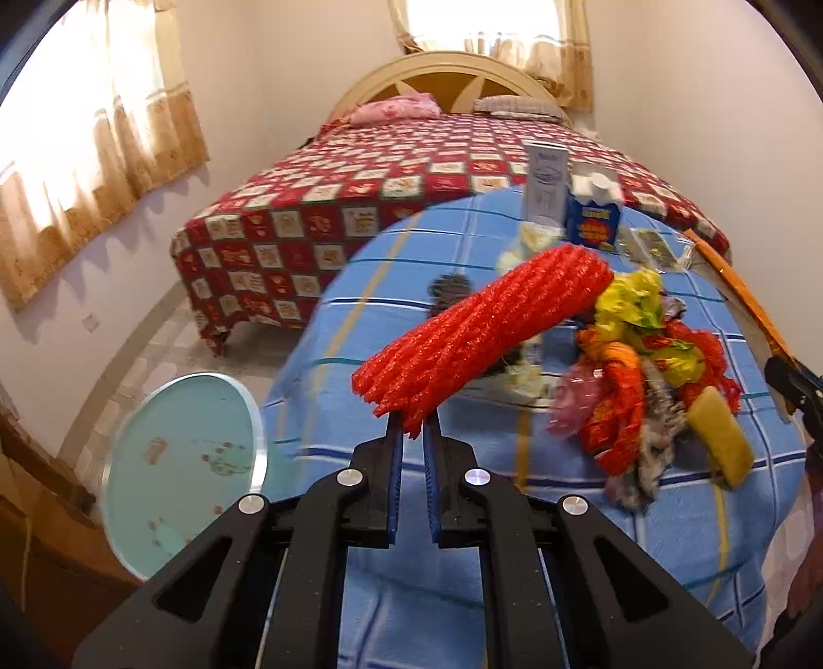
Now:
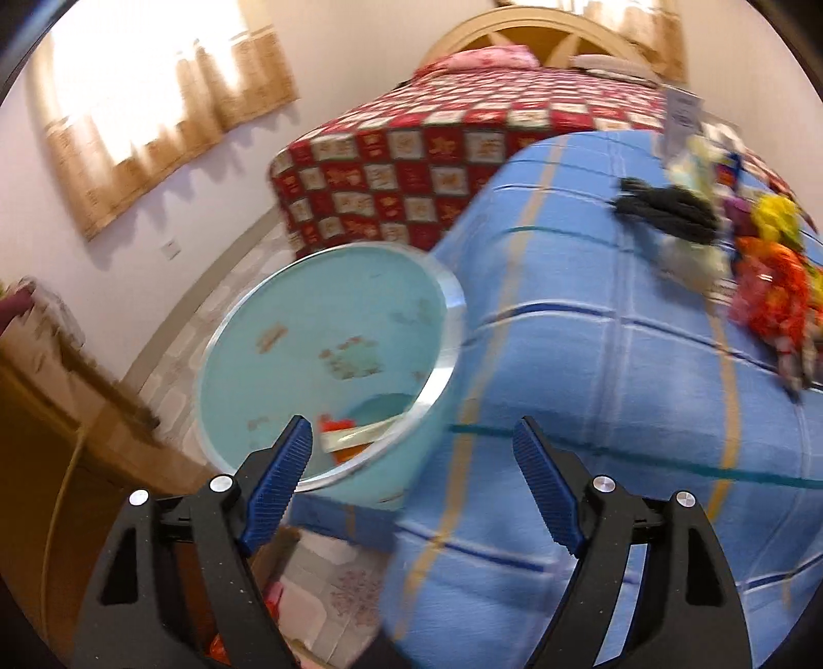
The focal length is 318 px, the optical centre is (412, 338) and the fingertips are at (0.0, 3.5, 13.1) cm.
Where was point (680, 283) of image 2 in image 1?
[488, 400]
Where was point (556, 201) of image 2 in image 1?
[370, 318]
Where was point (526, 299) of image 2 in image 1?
[313, 441]
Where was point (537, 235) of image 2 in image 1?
[335, 370]
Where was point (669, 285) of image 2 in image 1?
[473, 407]
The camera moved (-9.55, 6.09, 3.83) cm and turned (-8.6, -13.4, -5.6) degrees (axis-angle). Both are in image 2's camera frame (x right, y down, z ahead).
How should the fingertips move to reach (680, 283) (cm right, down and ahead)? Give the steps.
In image 1: (488, 400)
Lens distortion: too large to triangulate
Estimated depth ≈ 16.5 cm
Right of the camera ≈ 19.4 cm
Down from the camera ≈ -4.0 cm
From the fingertips = (right, down, depth) − fingertips = (19.4, -4.0, 16.5) − (0.0, 3.5, 13.1) = (19.4, -7.5, 3.4) cm
Between the fingers? no
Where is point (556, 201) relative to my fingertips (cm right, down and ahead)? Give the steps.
In image 1: (370, 318)
Lens distortion: too large to triangulate
Estimated depth ≈ 24.5 cm
Right of the camera ≈ 13.0 cm
Down from the camera ≈ -12.3 cm
From the fingertips = (right, down, depth) − fingertips = (13.0, -12.3, 24.5) − (0.0, 3.5, 13.1) = (13.0, -15.8, 11.4) cm
Between the fingers? no
